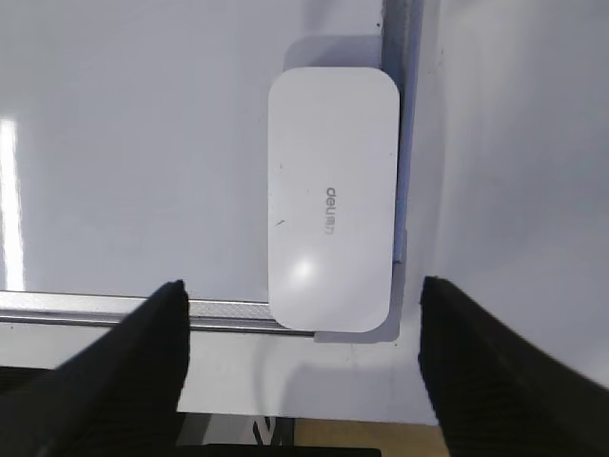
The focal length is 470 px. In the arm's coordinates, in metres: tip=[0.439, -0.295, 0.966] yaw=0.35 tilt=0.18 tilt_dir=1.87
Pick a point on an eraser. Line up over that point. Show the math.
Eraser: pixel (331, 200)
Spot straight below the gripper: (296, 211)
Gap right in the image ≈ 0.017 m
Gap up in the image ≈ 0.005 m
Image right, in the arm's axes = (cos(yaw), sin(yaw)) = (cos(0.35), sin(0.35)) = (0.939, 0.343)
Image up, in the arm's axes = (-sin(yaw), cos(yaw)) = (-0.343, 0.939)
Move = gap right × image right + gap up × image up = 0.017 × (0.939, 0.343) + 0.005 × (-0.343, 0.939) = (0.014, 0.011) m
Goal = tip + move = (0.439, -0.295) + (0.014, 0.011) = (0.453, -0.284) m
Length of the move = √(0.014² + 0.011²) = 0.018 m
Lined up already (within 0.02 m)? 0.018 < 0.02, so yes
